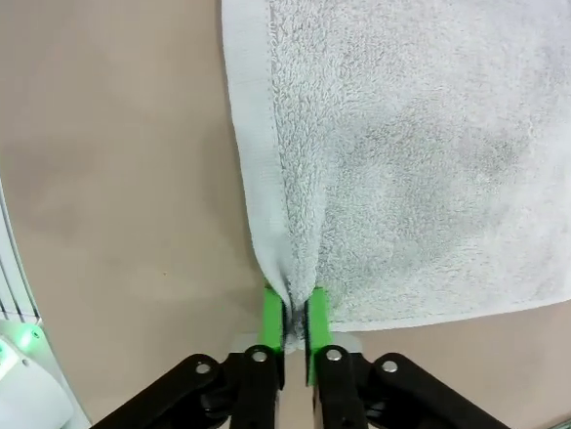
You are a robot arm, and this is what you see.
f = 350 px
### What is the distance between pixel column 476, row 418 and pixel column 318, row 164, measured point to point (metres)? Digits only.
0.100

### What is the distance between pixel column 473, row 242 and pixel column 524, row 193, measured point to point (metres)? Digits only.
0.034

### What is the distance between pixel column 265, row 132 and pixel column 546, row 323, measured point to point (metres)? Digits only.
0.204

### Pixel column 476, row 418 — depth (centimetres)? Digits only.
7.2

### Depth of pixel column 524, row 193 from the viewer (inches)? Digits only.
5.4

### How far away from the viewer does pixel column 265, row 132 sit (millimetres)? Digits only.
127

